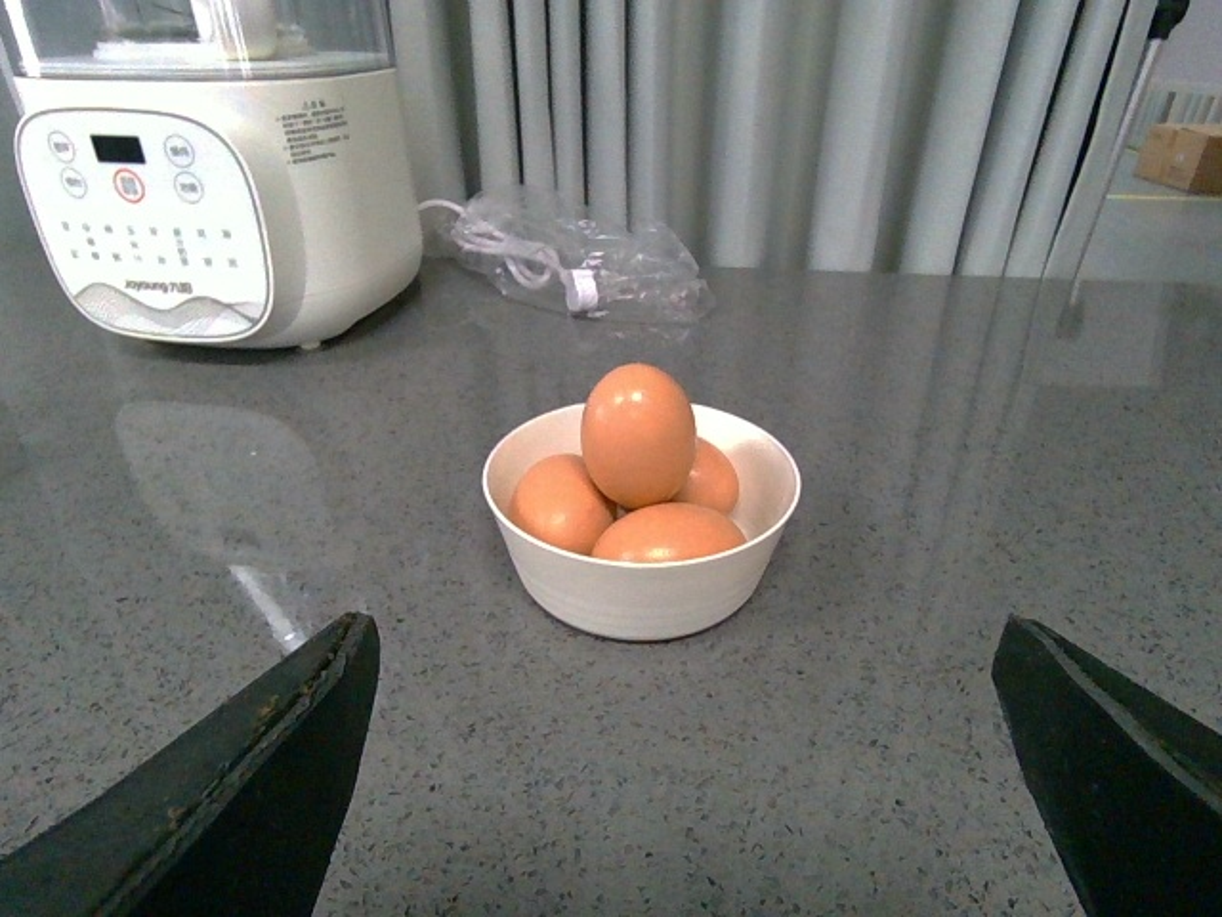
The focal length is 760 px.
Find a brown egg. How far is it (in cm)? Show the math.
Position in the image: (638, 421)
Endpoints: (637, 363), (637, 507)
Span in the image = 507 − 363 = 144 px
True span ≈ 5.2 cm
Distance from the camera = focal length × true span ÷ span in the image = 760 × 5.2 ÷ 144 = 27.4 cm
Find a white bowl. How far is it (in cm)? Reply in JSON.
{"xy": [617, 600], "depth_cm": 25.2}
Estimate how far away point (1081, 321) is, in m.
0.564
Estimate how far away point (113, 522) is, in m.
0.340
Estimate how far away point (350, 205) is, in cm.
47.1
